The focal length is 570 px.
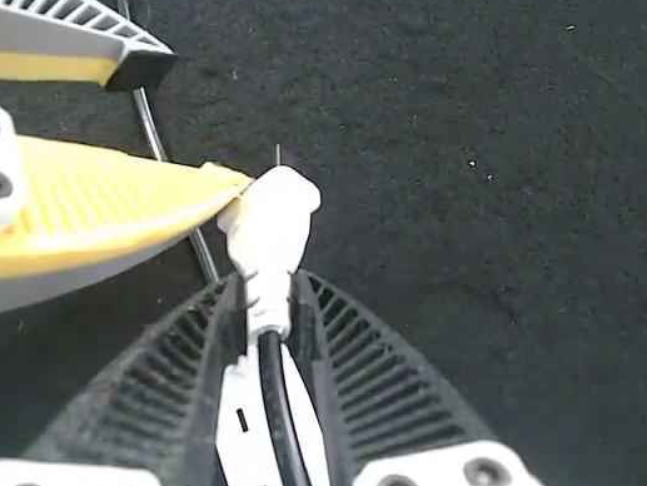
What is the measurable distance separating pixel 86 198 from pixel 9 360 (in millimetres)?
106

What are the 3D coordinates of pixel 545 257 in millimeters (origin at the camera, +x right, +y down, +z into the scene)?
(84, 5, 220)

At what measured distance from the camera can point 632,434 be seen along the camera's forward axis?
0.209m

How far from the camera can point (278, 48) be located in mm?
218

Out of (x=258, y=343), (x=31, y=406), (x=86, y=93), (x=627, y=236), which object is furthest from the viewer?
(x=627, y=236)

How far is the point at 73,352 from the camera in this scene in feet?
0.581

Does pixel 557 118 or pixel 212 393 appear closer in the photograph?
pixel 212 393

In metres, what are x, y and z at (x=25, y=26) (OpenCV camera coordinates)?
(-0.058, -0.042, 0.109)

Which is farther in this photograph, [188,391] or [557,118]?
[557,118]

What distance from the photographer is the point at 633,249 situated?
0.229 meters

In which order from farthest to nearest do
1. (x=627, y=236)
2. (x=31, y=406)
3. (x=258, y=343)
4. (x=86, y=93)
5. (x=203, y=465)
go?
(x=627, y=236)
(x=86, y=93)
(x=31, y=406)
(x=258, y=343)
(x=203, y=465)

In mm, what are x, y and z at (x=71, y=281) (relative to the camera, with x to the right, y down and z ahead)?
(-43, 7, 97)

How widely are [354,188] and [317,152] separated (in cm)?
2.0

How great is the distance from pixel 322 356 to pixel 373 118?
0.137 m

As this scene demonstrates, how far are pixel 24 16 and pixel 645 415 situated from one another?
0.751 ft

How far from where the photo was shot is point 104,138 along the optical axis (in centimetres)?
19.5

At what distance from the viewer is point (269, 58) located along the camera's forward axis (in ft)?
0.710

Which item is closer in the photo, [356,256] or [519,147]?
[356,256]

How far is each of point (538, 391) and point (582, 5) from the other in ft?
0.568

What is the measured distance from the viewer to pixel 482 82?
0.770 feet

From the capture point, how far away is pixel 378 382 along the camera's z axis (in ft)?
0.313

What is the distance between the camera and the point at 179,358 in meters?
0.097

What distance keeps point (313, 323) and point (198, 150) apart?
4.28 inches
